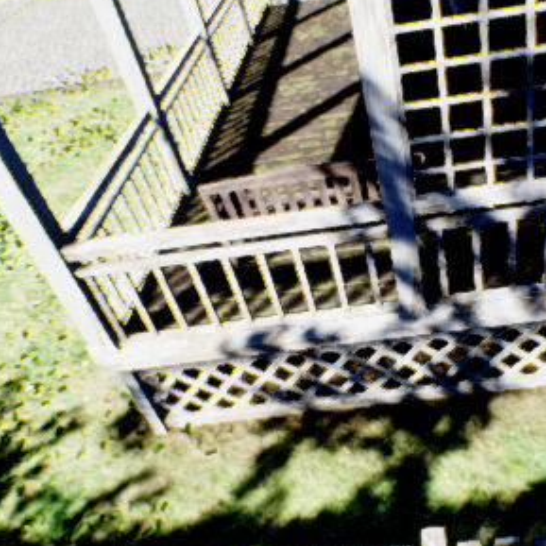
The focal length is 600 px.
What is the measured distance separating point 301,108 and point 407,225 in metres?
4.79

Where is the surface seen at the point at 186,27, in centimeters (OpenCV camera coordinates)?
(-217, -657, 1686)

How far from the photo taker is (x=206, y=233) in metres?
4.39

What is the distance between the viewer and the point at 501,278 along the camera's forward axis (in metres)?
4.76

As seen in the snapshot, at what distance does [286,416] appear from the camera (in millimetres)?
5586

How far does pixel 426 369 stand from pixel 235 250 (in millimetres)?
1948

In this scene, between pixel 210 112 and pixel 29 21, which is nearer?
pixel 210 112

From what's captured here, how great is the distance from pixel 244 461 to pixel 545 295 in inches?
114

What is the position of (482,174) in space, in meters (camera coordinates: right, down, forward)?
(2.21, -1.03, 6.04)

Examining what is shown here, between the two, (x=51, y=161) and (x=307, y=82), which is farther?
(x=51, y=161)

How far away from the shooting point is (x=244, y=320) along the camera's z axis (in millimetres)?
5019

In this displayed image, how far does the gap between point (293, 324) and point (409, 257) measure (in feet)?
3.69

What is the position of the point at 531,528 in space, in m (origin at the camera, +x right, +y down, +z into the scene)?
(1.88, 1.86, 4.12)

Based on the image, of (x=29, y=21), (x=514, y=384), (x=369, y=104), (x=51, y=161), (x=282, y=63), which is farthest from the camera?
(x=29, y=21)

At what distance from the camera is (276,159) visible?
24.3 feet

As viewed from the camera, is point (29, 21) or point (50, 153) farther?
point (29, 21)

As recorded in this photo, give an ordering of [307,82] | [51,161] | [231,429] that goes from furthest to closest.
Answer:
[51,161], [307,82], [231,429]

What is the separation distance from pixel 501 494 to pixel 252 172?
452cm

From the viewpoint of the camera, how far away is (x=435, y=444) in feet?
16.0

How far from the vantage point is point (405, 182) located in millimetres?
3868

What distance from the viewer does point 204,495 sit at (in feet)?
17.0

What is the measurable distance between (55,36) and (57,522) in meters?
16.7

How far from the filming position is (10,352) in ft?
24.4
